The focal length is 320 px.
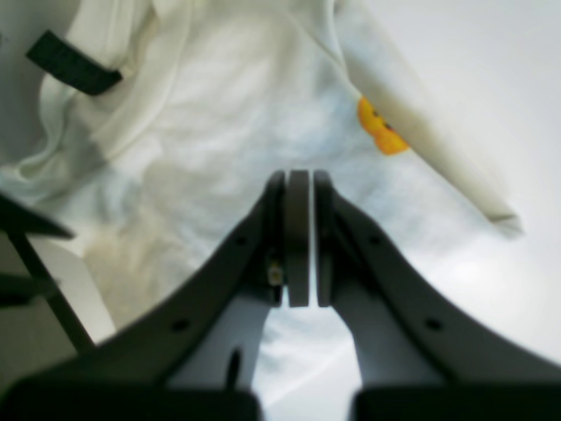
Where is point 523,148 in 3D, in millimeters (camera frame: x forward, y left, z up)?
(135, -110, 28)

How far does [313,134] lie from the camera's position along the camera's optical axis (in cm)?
15.8

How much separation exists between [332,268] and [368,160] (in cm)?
7.2

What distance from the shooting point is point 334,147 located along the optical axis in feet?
0.506

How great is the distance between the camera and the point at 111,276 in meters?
0.224

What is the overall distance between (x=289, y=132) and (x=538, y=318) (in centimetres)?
14.9

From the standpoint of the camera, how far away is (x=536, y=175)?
0.134m

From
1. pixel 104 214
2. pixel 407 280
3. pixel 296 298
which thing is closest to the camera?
pixel 407 280

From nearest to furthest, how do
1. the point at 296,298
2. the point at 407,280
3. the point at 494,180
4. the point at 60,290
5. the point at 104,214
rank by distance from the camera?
the point at 407,280, the point at 296,298, the point at 494,180, the point at 104,214, the point at 60,290

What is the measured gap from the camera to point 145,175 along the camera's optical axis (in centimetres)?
19.2

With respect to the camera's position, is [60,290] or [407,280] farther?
[60,290]

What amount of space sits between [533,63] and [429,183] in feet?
0.229

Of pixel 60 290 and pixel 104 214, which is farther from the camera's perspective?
pixel 60 290

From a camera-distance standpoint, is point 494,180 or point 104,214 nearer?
point 494,180

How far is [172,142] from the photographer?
18.2 centimetres

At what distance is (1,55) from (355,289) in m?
0.347

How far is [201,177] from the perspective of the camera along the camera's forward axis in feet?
0.590

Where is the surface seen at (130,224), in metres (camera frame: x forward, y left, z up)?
(0.205, 0.092, -0.009)

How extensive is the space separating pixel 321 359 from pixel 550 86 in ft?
0.575

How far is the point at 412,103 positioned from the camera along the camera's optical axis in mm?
152

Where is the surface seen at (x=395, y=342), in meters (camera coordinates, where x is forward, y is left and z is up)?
(0.059, -0.022, -0.025)

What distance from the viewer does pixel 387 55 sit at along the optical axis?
0.507 ft

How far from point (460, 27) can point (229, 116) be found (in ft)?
0.390
